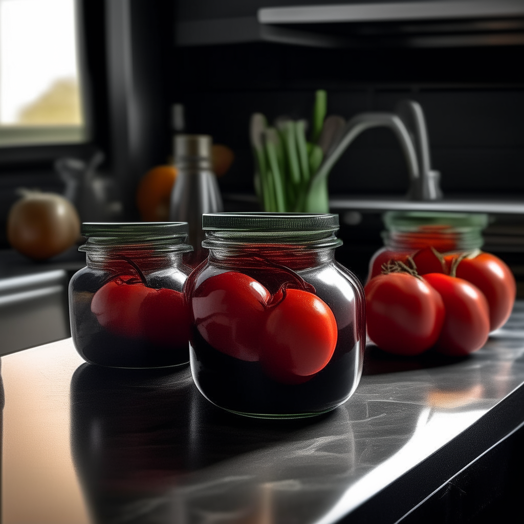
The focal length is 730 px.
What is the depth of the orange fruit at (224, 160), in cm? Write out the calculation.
Edges: (219, 144), (219, 176)
Actual size ≈ 11.2 cm
Apparent size = 176 - 144 = 32 px
Depth = focal length × actual size / apparent size = 730 × 11.2 / 32 = 255.5 cm
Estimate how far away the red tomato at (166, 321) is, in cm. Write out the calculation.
Edges: (164, 288), (164, 346)
Actual size ≈ 5.7 cm
Apparent size = 346 - 288 = 58 px
Depth = focal length × actual size / apparent size = 730 × 5.7 / 58 = 71.7 cm
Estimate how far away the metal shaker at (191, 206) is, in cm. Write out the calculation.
Edges: (201, 134), (194, 264)
Actual size ≈ 25.9 cm
Apparent size = √((201 - 194)² + (264 - 134)²) = 130 px
Depth = focal length × actual size / apparent size = 730 × 25.9 / 130 = 145.4 cm
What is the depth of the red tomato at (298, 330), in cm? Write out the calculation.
Edges: (296, 289), (296, 384)
Actual size ≈ 7.4 cm
Apparent size = 384 - 289 = 95 px
Depth = focal length × actual size / apparent size = 730 × 7.4 / 95 = 56.9 cm
